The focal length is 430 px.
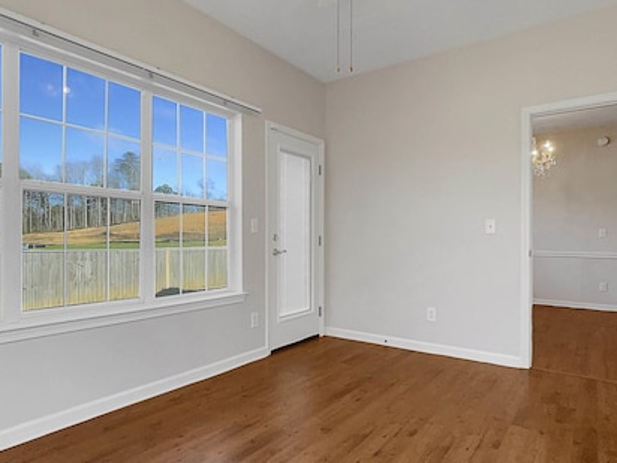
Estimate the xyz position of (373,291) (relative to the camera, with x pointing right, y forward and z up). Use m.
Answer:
(0.64, 4.33, -0.59)

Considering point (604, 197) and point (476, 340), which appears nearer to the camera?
point (476, 340)

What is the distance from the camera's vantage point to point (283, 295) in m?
4.12

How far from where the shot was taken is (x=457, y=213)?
3.87 m

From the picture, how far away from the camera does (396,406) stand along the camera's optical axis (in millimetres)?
2769

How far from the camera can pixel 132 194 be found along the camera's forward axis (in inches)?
110

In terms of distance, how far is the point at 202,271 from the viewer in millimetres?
3349

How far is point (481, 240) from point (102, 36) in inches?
126

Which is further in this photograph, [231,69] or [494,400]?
[231,69]

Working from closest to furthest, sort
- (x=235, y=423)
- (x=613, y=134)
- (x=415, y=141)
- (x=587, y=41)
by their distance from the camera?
(x=235, y=423)
(x=587, y=41)
(x=415, y=141)
(x=613, y=134)

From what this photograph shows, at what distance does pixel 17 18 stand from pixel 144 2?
878 millimetres

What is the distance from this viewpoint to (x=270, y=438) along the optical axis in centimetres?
232

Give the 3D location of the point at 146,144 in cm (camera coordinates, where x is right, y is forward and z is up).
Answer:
(-110, 288, 59)

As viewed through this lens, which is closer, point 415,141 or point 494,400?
point 494,400

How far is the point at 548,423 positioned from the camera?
8.40ft

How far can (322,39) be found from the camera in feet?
11.9

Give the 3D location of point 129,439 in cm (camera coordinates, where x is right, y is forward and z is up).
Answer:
(-95, 227, -109)

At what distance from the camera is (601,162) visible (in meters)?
6.31

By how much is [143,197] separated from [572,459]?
280 cm

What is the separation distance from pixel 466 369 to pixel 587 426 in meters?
1.05

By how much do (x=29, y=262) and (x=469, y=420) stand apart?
8.67 feet

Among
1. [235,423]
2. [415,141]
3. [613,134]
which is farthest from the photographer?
[613,134]

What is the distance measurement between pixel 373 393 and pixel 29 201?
2435mm
